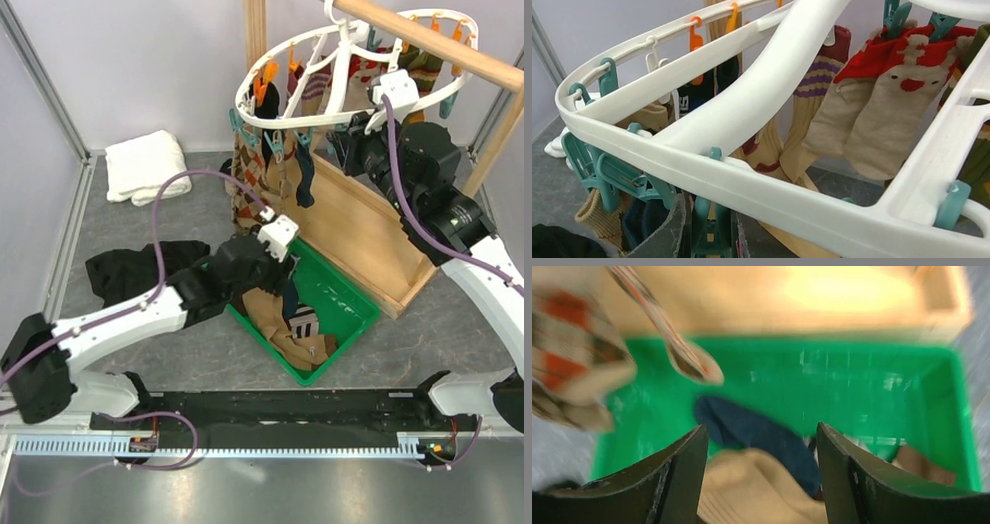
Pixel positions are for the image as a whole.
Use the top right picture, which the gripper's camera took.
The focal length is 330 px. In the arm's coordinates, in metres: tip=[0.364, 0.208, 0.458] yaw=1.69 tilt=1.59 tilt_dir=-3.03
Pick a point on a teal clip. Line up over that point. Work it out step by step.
Teal clip: pixel (710, 239)
Going straight down, the gripper lands at: (715, 202)
Error right in the image ≈ -0.002 m
Error up in the image ≈ -0.019 m
Image right, in the arm's axes = (cos(yaw), sin(yaw)) = (cos(1.69), sin(1.69)) = (-0.119, 0.993)
Image up, in the arm's axes = (-sin(yaw), cos(yaw)) = (-0.993, -0.119)
Move = error right * image right + error up * image up = -0.002 * (-0.119, 0.993) + (-0.019) * (-0.993, -0.119) = (0.019, 0.000) m
New position = tip + move = (0.364, 0.208) + (0.019, 0.000) = (0.383, 0.208) m
Length of the move = sqrt(0.019^2 + 0.000^2) = 0.019 m
Lined up to begin with (within 0.02 m)? 0.019 < 0.02, so yes
